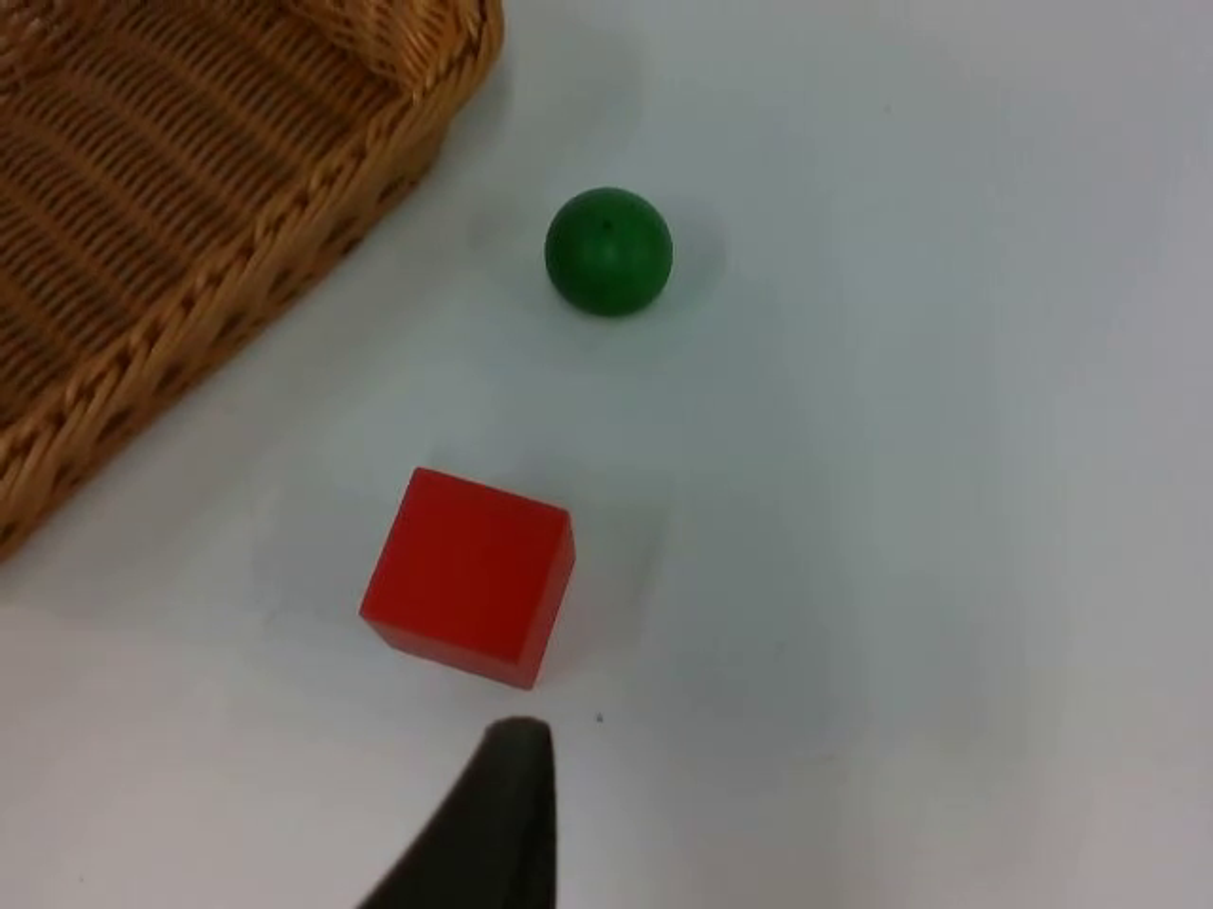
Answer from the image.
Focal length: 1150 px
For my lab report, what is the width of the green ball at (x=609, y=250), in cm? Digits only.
4.5

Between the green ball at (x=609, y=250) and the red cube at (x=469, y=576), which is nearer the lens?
red cube

